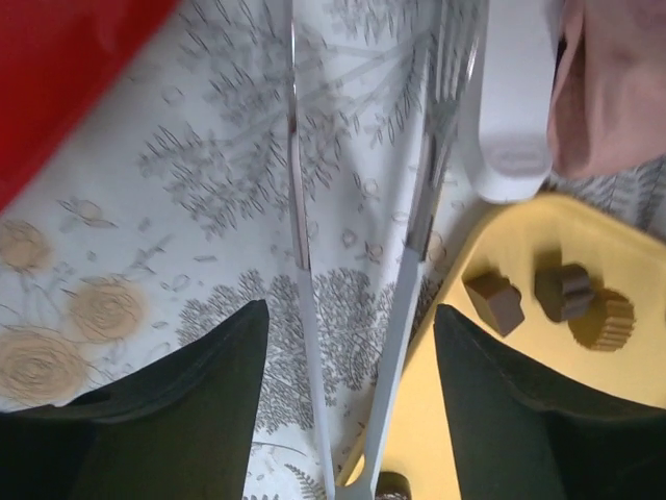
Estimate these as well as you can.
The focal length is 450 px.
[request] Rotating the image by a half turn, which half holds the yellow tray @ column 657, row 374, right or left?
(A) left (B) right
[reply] A
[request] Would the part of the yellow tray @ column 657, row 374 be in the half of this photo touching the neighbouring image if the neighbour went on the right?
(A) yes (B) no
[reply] A
